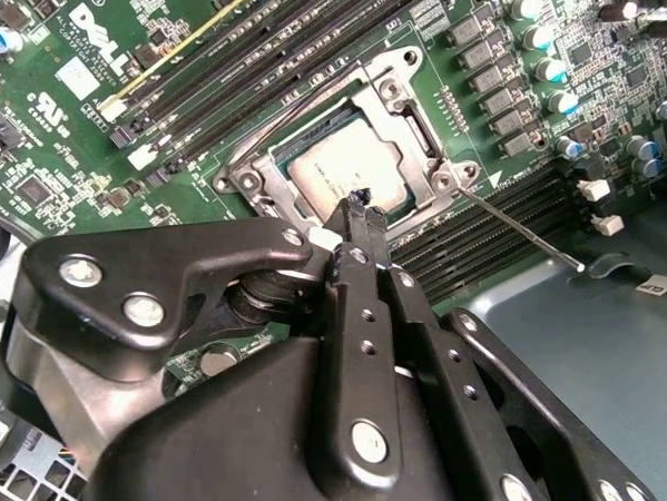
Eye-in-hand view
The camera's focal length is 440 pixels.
Q: So how far away from us is the cpu cover at (267, 164) in this picture?
A: Approx. 7.3 inches.
Q: I'm wondering how far the cpu cover at (267, 164) is from the surface at (128, 370).
A: Approx. 5.1 inches.
Q: Which of these is closer to the viewer: the surface at (406, 487) or the surface at (30, 153)?
A: The surface at (406, 487).
Q: Tell me how far into the scene the surface at (118, 208) sits, measured from the camera.
A: Approx. 7.9 inches.
Q: how far the surface at (166, 36) from the surface at (406, 487)
A: Approx. 6.8 inches.
Q: How far away from the viewer does the surface at (349, 72) sit?
A: Approx. 6.9 inches.
Q: How far is the surface at (510, 18) away from the surface at (349, 72)?
A: Approx. 2.6 inches.
Q: Can you measure the surface at (30, 153) to the surface at (118, 208)?
A: Approx. 1.7 inches.
